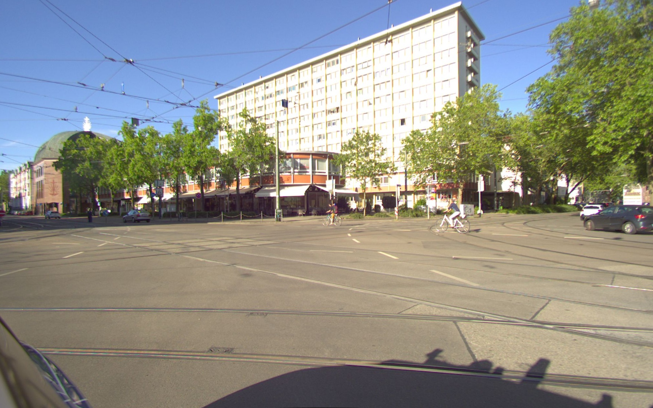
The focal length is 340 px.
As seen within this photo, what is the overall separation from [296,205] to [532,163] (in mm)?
41109

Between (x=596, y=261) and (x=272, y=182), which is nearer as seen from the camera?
(x=596, y=261)

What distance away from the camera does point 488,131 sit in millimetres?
43700

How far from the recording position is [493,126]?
43.7m

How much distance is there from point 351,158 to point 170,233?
95.8ft

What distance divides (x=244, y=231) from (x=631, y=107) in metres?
30.3

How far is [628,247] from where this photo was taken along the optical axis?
8871mm

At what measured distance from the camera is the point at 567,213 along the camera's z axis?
65.8m

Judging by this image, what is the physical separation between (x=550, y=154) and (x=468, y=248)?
199 ft

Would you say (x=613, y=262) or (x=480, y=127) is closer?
(x=613, y=262)

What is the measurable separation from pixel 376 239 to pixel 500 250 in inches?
134

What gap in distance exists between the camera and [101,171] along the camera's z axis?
69563 mm

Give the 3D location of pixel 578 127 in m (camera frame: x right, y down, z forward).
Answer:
(25.55, -7.29, 33.72)

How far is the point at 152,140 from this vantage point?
161 feet

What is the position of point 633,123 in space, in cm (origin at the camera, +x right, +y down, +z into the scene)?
(2223, -549, 2418)

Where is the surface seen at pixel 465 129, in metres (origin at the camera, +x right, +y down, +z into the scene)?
(19.08, -9.44, 44.93)

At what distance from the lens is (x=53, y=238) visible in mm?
9348

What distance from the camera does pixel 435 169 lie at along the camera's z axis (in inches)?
2059

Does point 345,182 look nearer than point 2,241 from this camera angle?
No

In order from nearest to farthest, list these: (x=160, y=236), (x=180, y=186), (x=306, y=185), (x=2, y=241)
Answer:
(x=2, y=241), (x=160, y=236), (x=306, y=185), (x=180, y=186)

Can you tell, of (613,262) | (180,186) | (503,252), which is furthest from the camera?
(180,186)

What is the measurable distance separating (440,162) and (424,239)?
48.7 m

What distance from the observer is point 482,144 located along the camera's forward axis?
43.2 meters
